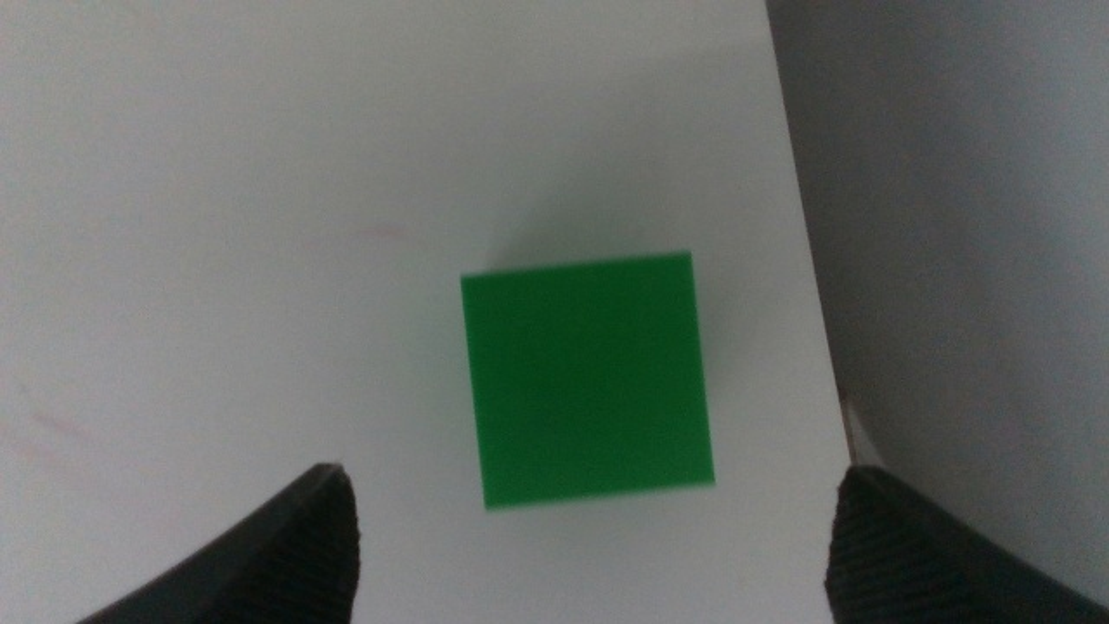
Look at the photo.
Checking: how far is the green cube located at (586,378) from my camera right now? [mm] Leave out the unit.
161
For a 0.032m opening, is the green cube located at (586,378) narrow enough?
No
